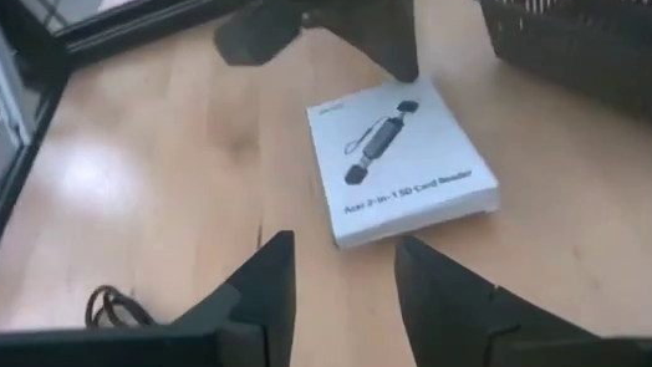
**Give me the range from the camera to pixel (98, 285). Report lengths in millimeters.**
266mm

**Which is farther away in this picture, pixel (319, 80) or the white card box located at (405, 156)?**
Pixel (319, 80)

**Which sits in front relative to the camera, pixel (149, 360) or pixel (163, 240)?**
Pixel (149, 360)

